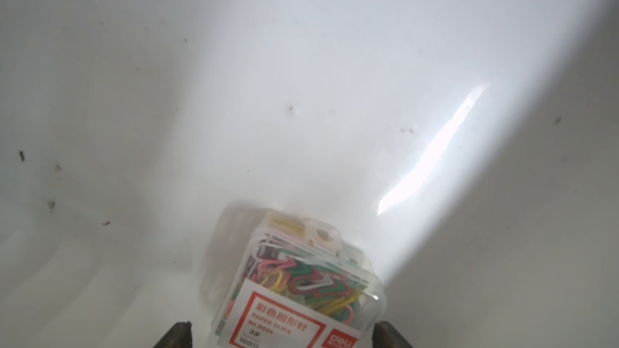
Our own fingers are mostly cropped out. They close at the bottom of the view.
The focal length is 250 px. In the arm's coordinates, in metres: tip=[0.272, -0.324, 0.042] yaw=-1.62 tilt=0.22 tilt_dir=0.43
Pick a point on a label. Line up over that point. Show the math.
Label: at (295, 342)
Where the gripper would land: (281, 335)
Offset right in the picture ≈ 0.005 m
Offset up in the picture ≈ -0.003 m
Picture right, in the arm's axes = (cos(yaw), sin(yaw)) = (cos(-1.62), sin(-1.62)) = (-0.049, -0.999)
Picture up, in the arm's axes = (-sin(yaw), cos(yaw)) = (0.999, -0.049)
Move = offset right * picture right + offset up * picture up = 0.005 * (-0.049, -0.999) + (-0.003) * (0.999, -0.049) = (-0.003, -0.005) m
Target = tip + move = (0.272, -0.324) + (-0.003, -0.005) = (0.269, -0.329) m
Distance to move = sqrt((-0.003)^2 + (-0.005)^2) = 0.006 m
Already lined up (within 0.02 m)? 0.006 < 0.02, so yes
